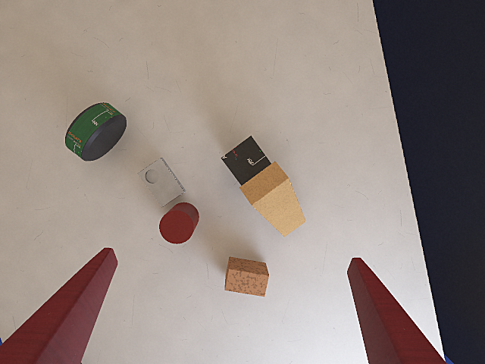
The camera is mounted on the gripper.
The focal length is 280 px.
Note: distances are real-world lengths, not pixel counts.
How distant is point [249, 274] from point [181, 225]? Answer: 0.129 m
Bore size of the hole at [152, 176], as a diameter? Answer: 0.022 m
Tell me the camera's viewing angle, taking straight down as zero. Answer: 7 degrees
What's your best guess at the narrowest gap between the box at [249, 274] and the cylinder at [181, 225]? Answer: 0.076 m
